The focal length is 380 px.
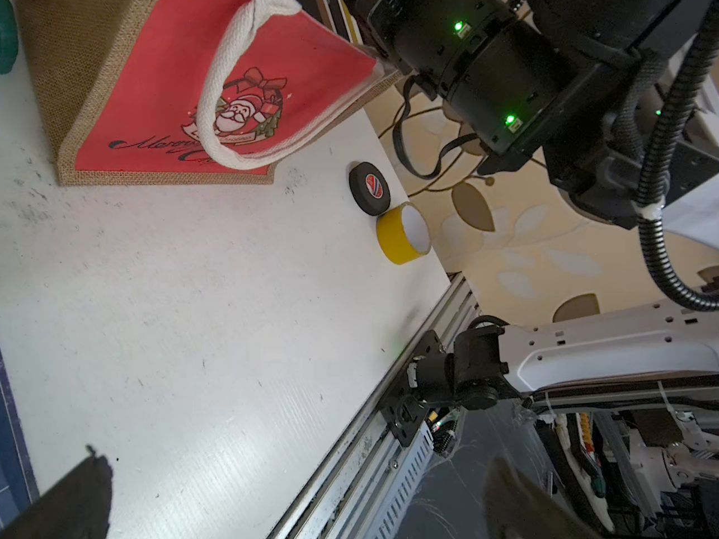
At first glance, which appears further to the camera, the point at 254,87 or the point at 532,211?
the point at 532,211

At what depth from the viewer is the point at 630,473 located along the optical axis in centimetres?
117.9

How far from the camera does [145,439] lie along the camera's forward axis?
28.8cm

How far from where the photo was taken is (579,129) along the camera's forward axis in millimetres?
246

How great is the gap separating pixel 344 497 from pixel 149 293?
30.7 centimetres

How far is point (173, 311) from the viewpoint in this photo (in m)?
0.337

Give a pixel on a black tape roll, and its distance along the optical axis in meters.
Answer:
(369, 188), 0.635 meters

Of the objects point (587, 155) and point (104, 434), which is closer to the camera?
point (587, 155)

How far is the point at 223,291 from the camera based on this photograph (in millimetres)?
385

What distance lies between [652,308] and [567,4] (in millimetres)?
328

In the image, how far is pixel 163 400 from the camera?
0.307 m

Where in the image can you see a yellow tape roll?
(401, 232)

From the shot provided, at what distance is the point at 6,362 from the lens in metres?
0.231

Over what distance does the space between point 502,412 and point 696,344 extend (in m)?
0.430

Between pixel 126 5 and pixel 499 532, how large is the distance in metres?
0.272

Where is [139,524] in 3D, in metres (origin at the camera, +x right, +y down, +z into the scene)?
(-0.172, 0.187, 0.269)

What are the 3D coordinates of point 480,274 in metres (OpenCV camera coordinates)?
(0.241, 0.010, 0.831)

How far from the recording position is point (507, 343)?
0.488m

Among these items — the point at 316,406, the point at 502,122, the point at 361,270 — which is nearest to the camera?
the point at 502,122
